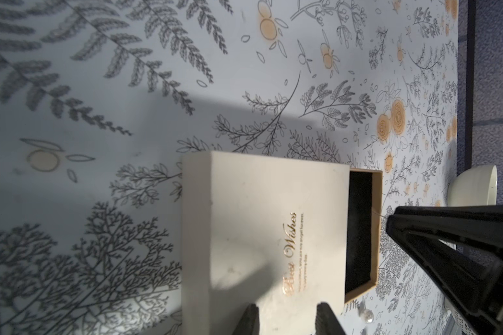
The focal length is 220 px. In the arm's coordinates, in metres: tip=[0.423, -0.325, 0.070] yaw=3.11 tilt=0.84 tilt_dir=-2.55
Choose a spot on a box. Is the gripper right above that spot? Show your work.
Box: pixel (265, 216)
Spot straight below the gripper: (270, 304)
Error right in the picture ≈ -0.004 m
Error up in the picture ≈ 0.039 m
Picture right, in the arm's axes = (cos(yaw), sin(yaw)) = (cos(3.11), sin(3.11)) = (-1.000, 0.032)
Picture up, in the arm's axes = (-sin(yaw), cos(yaw)) = (-0.032, -1.000)
Move = error right · picture right + error up · picture up = -0.004 · (-1.000, 0.032) + 0.039 · (-0.032, -1.000) = (0.003, -0.039) m
Goal = tip + move = (0.423, -0.325) + (0.003, -0.039) = (0.426, -0.364) m
Length of the move = √(0.003² + (-0.039)²) = 0.039 m
Lined up (within 0.02 m)? 0.039 ≥ 0.02, so no
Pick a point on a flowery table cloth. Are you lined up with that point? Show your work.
Flowery table cloth: pixel (113, 83)
Spot straight below the gripper: (270, 304)
Error right in the picture ≈ -0.055 m
Error up in the picture ≈ 0.091 m
Picture right, in the arm's axes = (cos(yaw), sin(yaw)) = (cos(3.11), sin(3.11)) = (-1.000, 0.032)
Picture up, in the arm's axes = (-sin(yaw), cos(yaw)) = (-0.032, -1.000)
Move = error right · picture right + error up · picture up = -0.055 · (-1.000, 0.032) + 0.091 · (-0.032, -1.000) = (0.052, -0.093) m
Goal = tip + move = (0.423, -0.325) + (0.052, -0.093) = (0.475, -0.418) m
Length of the move = √(0.052² + (-0.093)²) = 0.107 m
Lined up (within 0.02 m)? 0.107 ≥ 0.02, so no
